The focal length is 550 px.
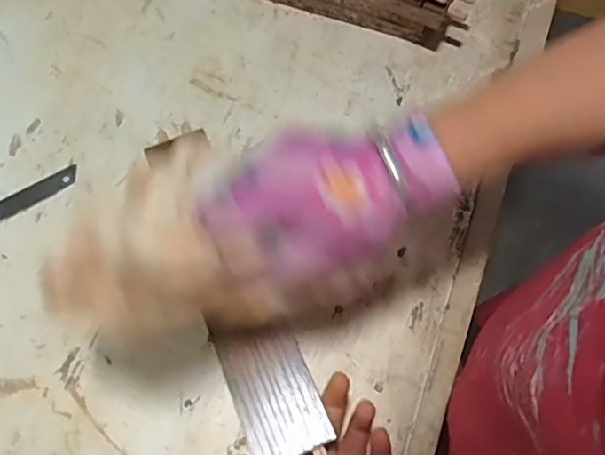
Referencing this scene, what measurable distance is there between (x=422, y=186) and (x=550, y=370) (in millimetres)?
111

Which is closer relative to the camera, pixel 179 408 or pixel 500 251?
pixel 179 408

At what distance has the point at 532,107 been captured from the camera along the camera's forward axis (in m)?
0.288

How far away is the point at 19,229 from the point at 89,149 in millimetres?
82

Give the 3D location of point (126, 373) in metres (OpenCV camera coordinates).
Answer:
(-0.125, 0.104, 0.393)

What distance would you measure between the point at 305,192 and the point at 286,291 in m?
0.058

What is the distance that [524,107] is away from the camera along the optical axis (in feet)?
0.953

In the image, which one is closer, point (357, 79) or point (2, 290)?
point (2, 290)

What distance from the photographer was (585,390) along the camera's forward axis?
0.186 metres

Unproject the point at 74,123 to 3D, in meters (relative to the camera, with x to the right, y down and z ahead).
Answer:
(-0.191, -0.087, 0.459)

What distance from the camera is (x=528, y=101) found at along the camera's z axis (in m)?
0.292

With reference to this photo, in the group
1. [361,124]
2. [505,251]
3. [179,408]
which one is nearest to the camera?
[179,408]

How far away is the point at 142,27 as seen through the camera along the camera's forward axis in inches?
19.51

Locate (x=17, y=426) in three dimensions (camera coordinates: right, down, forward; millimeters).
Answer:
(-195, 135, 380)

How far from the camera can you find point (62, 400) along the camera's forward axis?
1.266 ft

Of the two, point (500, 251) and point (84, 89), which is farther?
point (500, 251)

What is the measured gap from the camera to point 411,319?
410mm

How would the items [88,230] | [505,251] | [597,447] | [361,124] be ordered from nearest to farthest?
[597,447], [88,230], [361,124], [505,251]

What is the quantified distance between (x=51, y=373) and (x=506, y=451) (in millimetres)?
304

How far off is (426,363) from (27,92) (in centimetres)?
39.6

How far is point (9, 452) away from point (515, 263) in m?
1.204

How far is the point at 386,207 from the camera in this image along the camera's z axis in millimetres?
283

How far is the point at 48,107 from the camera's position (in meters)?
0.464
